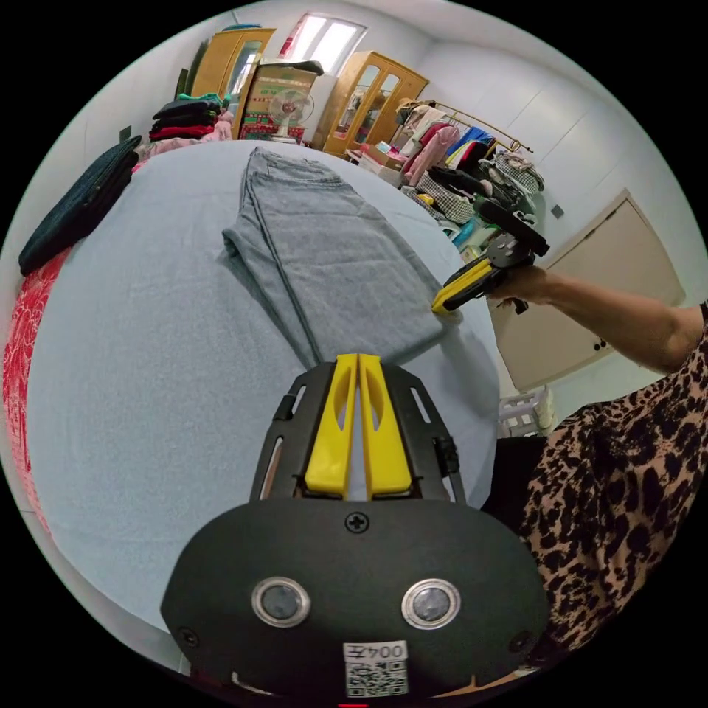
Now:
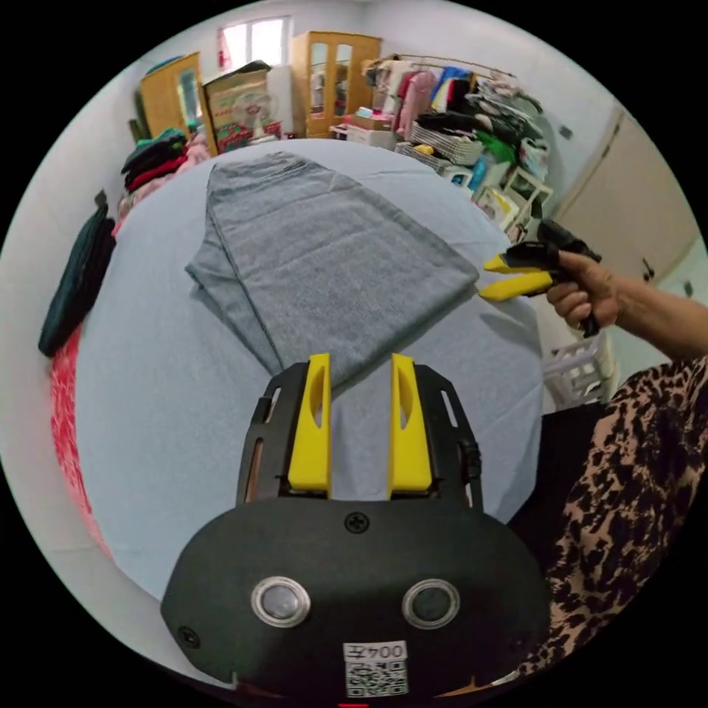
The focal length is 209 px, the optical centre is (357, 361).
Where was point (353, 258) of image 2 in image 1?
[376, 280]
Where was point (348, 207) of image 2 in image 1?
[373, 235]
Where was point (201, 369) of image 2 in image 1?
[221, 335]
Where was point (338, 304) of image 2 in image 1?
[363, 313]
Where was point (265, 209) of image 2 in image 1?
[303, 209]
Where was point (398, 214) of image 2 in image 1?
[412, 255]
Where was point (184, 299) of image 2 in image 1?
[209, 261]
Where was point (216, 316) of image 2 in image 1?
[245, 287]
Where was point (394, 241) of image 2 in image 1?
[406, 276]
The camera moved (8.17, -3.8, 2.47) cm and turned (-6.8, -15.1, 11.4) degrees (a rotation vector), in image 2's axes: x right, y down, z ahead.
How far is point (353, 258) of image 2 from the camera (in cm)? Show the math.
Match in image 1: (376, 280)
Lens distortion: small
Corrected for the turn = (376, 280) rotated by (6.8, 15.1, -11.4) degrees = (415, 236)
Parallax in x = 415 - 353 = 62 px
Pixels from centre = 415 - 357 = 58 px
Depth = (focal length × move right - pixels from centre × move ahead) / parallax = (209 × 8.17 - 58 × 2.47) / 62 = (1707.53 - 143.26) / 62 = 1564.27 / 62 = 25.2 cm
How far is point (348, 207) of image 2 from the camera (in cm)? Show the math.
Match in image 1: (373, 235)
Lens distortion: too large to triangulate
Estimated depth ≈ 28.5 cm
